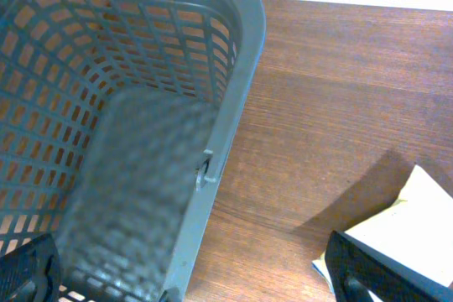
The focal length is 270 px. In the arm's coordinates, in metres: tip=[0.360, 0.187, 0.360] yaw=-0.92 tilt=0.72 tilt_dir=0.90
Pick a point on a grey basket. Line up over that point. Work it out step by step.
Grey basket: at (87, 91)
Spot straight below the gripper: (240, 223)
Error right in the image ≈ -0.241 m
Error up in the image ≈ 0.215 m
Image right, in the arm's axes = (cos(yaw), sin(yaw)) = (cos(-0.92), sin(-0.92)) = (0.606, -0.796)
Image up, in the arm's axes = (-sin(yaw), cos(yaw)) = (0.796, 0.606)
Move = error right × image right + error up × image up = -0.241 × (0.606, -0.796) + 0.215 × (0.796, 0.606) = (0.025, 0.322) m
Target = tip + move = (0.360, 0.187) + (0.025, 0.322) = (0.385, 0.509) m
Length of the move = √(0.025² + 0.322²) = 0.323 m
Already lined up (within 0.02 m)? 0.323 ≥ 0.02, so no
